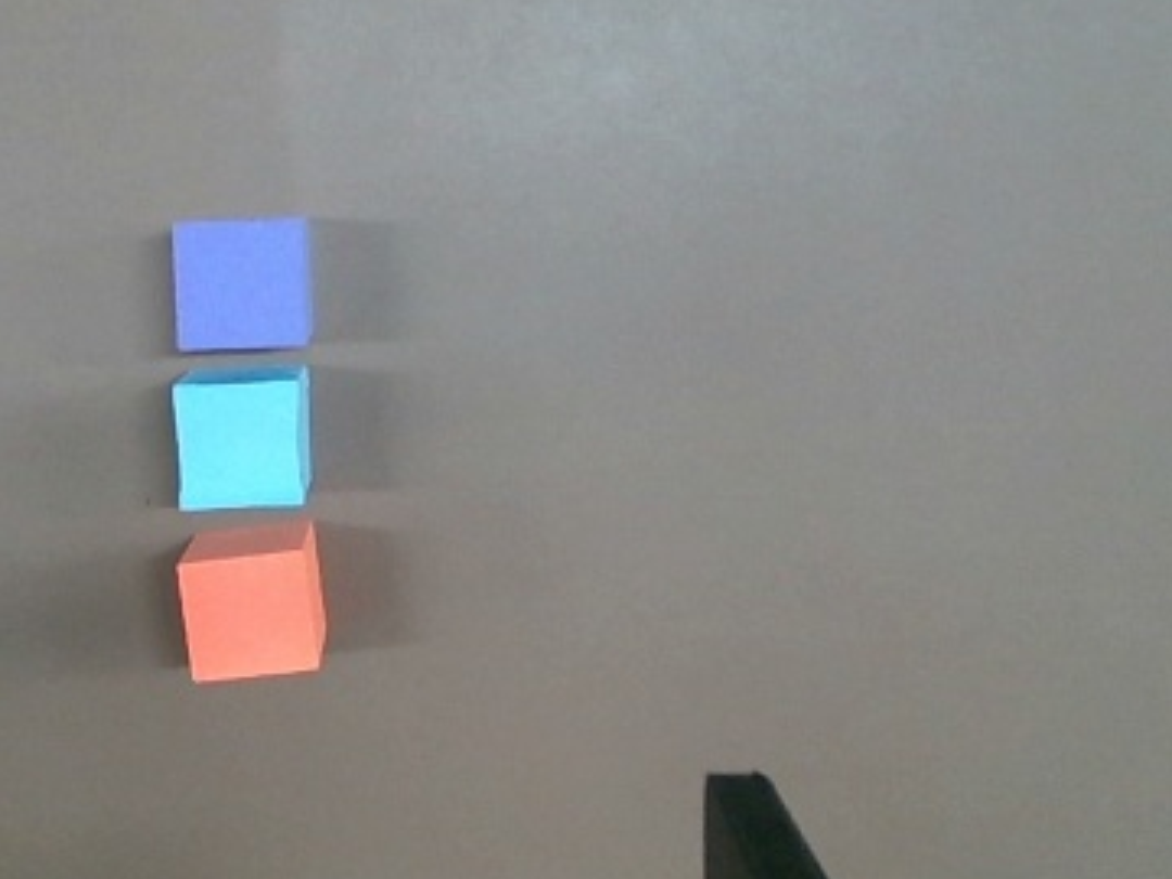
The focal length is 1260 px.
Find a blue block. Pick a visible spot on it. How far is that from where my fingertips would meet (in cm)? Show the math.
Where the fingertips would meet: at (335, 799), depth ≈ 16.4 cm
Blue block: at (239, 418), depth ≈ 60.1 cm
Ahead = object depth − fingertip depth = 60.1 − 16.4 = 43.7 cm
Right of the fingertips ≈ -7.4 cm
Down from the fingertips ≈ -2.3 cm
Total distance = √(ahead² + right² + down²) = √(43.7² + (-7.4)² + (-2.3)²) = 44.4 cm
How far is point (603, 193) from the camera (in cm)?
64.3
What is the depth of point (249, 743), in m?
0.68
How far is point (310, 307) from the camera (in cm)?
65.0
